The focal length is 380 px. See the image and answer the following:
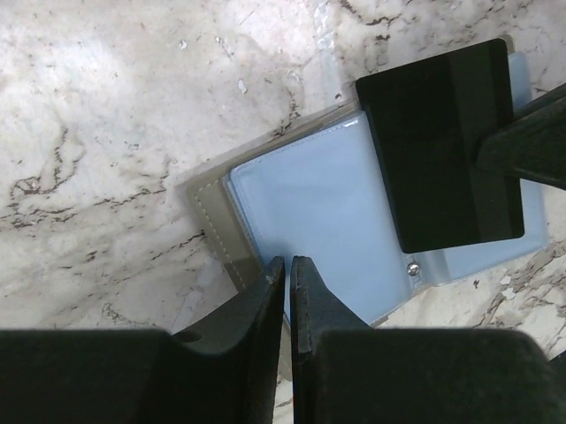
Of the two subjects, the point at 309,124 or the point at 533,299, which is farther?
the point at 533,299

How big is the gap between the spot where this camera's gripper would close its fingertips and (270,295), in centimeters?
4.7

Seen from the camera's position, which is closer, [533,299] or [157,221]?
[157,221]

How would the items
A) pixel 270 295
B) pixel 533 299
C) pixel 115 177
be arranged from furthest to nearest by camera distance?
pixel 533 299 > pixel 115 177 > pixel 270 295

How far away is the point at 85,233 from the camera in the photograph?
134 mm

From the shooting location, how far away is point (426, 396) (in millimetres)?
30

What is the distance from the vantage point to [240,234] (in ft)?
0.499

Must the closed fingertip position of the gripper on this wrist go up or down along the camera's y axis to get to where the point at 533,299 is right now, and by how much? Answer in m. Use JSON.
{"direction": "down", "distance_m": 0.036}

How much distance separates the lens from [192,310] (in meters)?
0.154

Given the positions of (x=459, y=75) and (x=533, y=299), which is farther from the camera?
(x=533, y=299)

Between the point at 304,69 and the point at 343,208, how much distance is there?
0.058 metres

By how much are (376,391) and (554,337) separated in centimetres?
29.9

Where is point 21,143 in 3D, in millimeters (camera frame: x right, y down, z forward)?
(-80, -21, 122)

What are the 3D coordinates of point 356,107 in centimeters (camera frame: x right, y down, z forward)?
(3.1, -4.4, 15.9)

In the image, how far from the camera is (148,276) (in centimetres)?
14.5

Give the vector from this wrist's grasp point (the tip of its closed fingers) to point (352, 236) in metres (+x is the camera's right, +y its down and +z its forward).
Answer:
(0.027, -0.010, 0.015)

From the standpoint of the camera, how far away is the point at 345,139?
15.4 cm

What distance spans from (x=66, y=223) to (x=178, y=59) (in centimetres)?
6.6

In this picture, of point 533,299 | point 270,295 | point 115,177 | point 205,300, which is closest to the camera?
point 270,295

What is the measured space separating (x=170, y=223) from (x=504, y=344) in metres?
0.127

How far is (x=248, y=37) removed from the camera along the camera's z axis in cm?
13.8

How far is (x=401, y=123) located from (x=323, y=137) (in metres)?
0.032

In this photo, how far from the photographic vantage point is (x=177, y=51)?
0.131m

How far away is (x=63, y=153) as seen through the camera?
126 mm

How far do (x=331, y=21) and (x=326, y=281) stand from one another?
0.343 feet

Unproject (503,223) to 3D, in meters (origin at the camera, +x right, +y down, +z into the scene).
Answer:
(0.095, 0.005, 0.158)

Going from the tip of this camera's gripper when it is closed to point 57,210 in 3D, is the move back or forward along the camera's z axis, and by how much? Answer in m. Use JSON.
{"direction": "back", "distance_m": 0.020}
